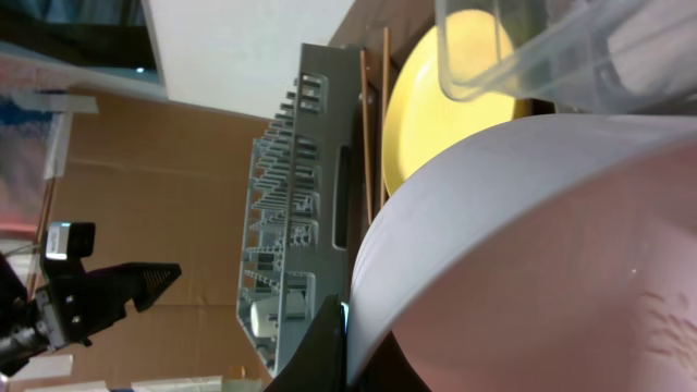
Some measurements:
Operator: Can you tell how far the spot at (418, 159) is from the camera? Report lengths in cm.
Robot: 36.2
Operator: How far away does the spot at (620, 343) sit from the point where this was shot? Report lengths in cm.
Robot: 11.7
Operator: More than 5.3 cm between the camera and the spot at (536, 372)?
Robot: Yes.
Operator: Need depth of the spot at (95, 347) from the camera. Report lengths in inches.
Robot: 36.3
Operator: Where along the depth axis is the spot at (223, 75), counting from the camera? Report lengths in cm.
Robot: 92.2
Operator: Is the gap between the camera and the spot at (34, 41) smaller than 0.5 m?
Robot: No.
